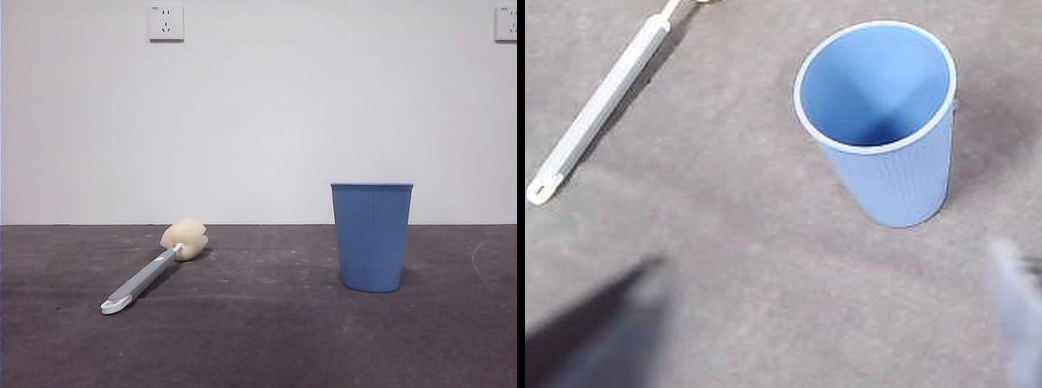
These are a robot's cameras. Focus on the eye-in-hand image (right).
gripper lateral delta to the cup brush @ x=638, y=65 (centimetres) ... 14.8 left
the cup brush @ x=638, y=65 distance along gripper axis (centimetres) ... 39.9
